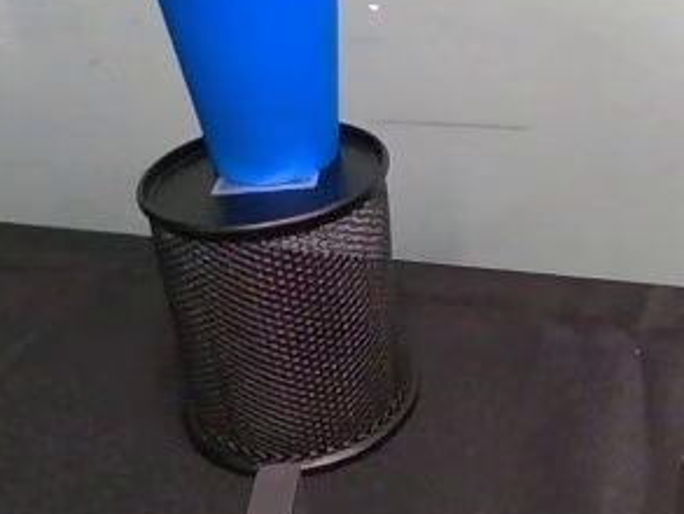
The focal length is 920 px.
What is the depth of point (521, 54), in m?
0.66
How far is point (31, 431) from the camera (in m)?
0.35
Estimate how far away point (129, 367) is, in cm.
38.2
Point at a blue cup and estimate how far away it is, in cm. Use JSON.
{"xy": [250, 43], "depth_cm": 27.8}
